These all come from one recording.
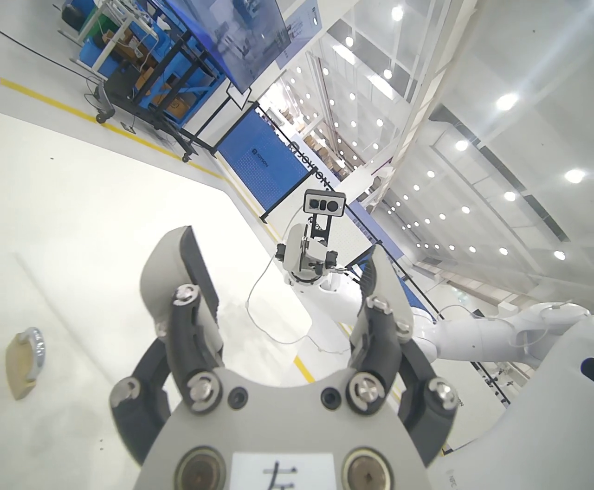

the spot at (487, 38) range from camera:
2.88 meters
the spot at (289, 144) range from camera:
3.30 meters
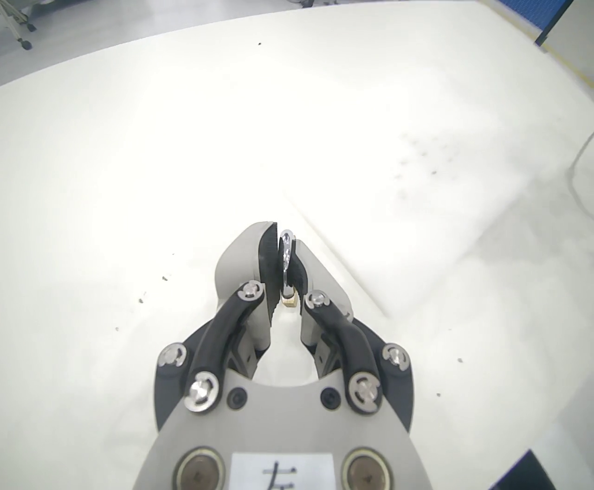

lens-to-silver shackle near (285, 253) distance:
0.11 meters
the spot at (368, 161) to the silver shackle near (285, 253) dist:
0.17 meters
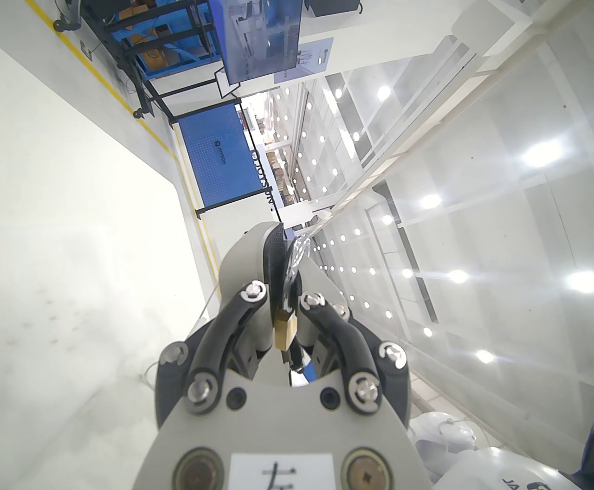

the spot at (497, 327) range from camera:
3.82 meters
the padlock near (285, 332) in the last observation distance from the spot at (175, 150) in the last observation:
3.58 meters
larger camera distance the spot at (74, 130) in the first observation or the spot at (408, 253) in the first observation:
The spot at (408, 253) in the first observation
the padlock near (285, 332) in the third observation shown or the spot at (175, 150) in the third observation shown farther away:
The spot at (175, 150) in the third observation shown
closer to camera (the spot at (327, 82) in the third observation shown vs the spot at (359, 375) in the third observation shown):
The spot at (359, 375) in the third observation shown
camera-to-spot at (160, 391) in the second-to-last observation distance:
0.06 meters
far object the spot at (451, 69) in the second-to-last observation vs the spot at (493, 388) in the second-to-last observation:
The spot at (451, 69) in the second-to-last observation
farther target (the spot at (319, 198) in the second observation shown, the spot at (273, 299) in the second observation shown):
The spot at (319, 198) in the second observation shown
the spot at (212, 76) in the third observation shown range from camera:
2.64 meters
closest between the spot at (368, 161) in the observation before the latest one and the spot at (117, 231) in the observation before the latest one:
The spot at (117, 231) in the observation before the latest one
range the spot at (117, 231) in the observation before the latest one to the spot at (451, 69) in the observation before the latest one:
0.47 meters
